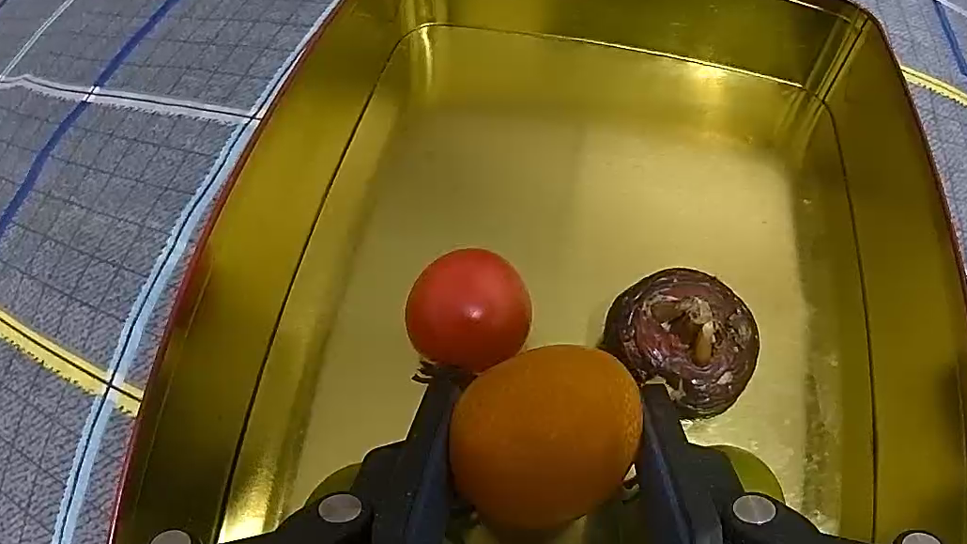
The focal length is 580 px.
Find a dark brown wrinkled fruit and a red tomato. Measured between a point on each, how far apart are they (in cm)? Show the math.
Dark brown wrinkled fruit: pixel (680, 326), depth ~ 13.2 cm
Red tomato: pixel (466, 305), depth ~ 13.0 cm
Offset in the image plane ~ 5.0 cm
Depth offset = 13.2 - 13.0 = 0.2 cm
Straight-line distance = sqrt(offset in the image plane**2 + depth offset**2) = sqrt(5.0**2 + 0.2**2) = 5.0 cm
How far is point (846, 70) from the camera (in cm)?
18.9
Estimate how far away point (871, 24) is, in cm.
16.8
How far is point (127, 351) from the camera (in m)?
0.144
